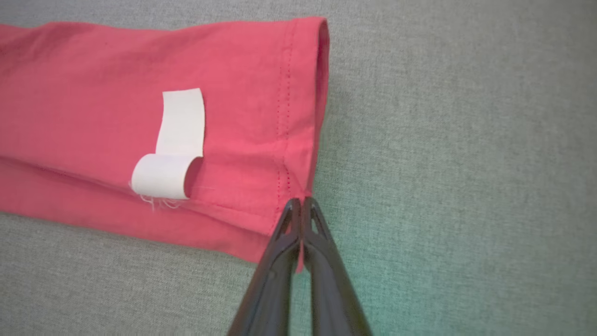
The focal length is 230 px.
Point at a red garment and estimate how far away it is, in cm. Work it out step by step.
Pixel: (87, 73)
Edge pixels: (164, 31), (164, 241)
Apparent size = 241 - 31 = 210 px
Physical size ≈ 12.6 cm
Depth = focal length × physical size / apparent size = 230 × 12.6 / 210 = 13.8 cm
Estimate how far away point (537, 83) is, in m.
0.14
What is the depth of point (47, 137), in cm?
13.2
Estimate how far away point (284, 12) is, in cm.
15.7
